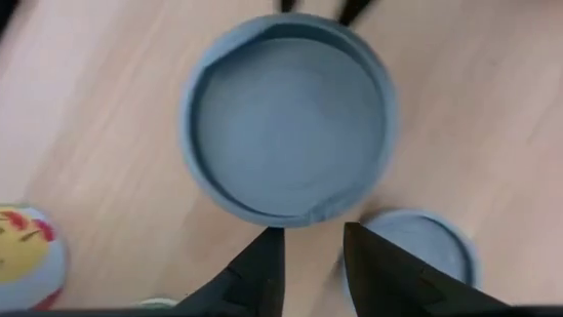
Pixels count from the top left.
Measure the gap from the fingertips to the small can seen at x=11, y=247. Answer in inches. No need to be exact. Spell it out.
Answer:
Five inches
